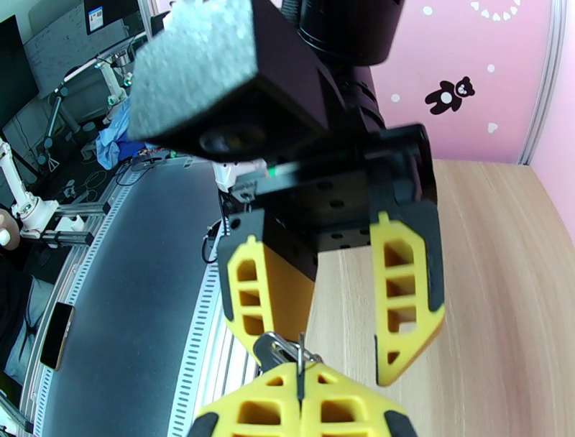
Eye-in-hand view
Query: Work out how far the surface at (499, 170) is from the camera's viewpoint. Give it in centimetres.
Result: 68.2
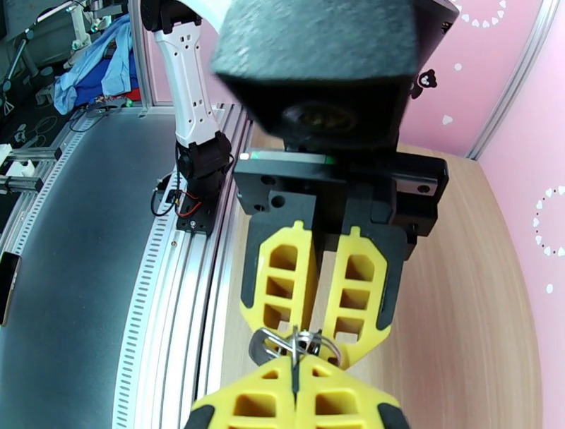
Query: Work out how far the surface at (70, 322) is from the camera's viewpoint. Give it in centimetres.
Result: 36.8
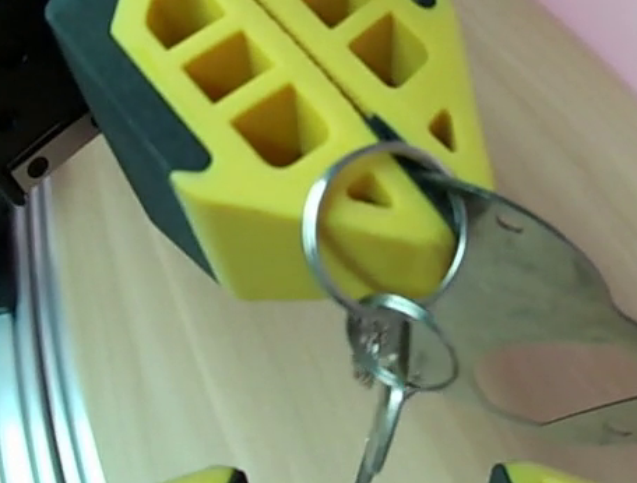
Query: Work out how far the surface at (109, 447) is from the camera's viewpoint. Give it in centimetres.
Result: 38.5
